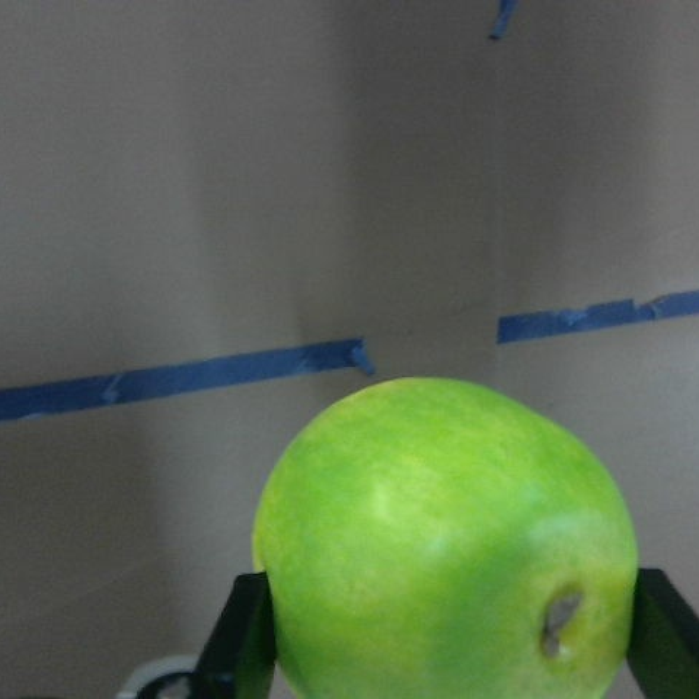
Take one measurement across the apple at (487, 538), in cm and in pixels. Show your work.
Physical size ≈ 8.6 cm
Endpoints: (252, 538), (635, 538)
Size in pixels = 635 - 252 = 383 px
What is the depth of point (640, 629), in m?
0.140
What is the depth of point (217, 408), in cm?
22.2
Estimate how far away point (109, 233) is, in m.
0.201
